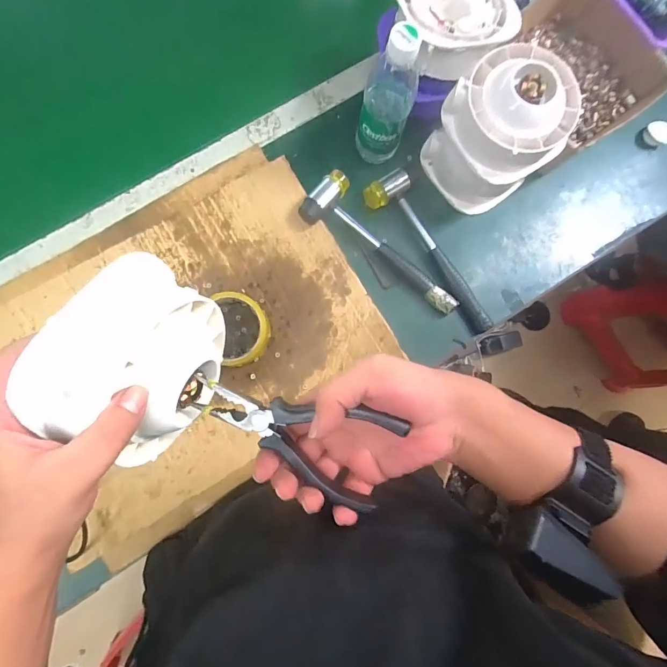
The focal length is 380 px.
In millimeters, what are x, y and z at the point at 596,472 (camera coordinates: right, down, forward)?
(173, 91, 251)

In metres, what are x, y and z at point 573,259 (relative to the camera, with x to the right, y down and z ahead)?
(0.351, -0.109, 0.562)

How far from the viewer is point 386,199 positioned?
53.2 cm

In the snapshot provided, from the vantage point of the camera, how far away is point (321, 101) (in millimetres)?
562

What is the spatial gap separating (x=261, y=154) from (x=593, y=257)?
49.8 centimetres

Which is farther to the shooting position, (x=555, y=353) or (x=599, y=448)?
(x=555, y=353)

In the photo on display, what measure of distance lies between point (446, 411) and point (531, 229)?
0.438 m

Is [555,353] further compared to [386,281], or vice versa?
[555,353]

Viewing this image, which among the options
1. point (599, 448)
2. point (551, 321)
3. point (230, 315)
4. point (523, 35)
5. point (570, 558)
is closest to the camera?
point (570, 558)

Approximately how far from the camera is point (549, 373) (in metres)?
1.373

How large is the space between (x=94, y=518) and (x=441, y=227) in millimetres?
612

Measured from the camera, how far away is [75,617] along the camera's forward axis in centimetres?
47.2

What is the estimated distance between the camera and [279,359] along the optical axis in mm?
515

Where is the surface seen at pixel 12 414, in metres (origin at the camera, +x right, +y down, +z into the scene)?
(-0.180, 0.045, 0.215)

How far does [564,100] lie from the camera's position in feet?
1.420

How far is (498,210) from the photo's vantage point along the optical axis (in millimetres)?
575

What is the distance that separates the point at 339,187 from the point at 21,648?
0.526 metres

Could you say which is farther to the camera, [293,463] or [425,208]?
[425,208]

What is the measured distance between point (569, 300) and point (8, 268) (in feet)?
4.605

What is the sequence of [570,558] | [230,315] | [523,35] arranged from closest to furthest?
[570,558]
[230,315]
[523,35]

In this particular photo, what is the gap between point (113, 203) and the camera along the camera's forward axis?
1.739ft

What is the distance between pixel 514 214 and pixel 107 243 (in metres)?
0.584

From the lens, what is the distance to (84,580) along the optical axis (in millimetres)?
487
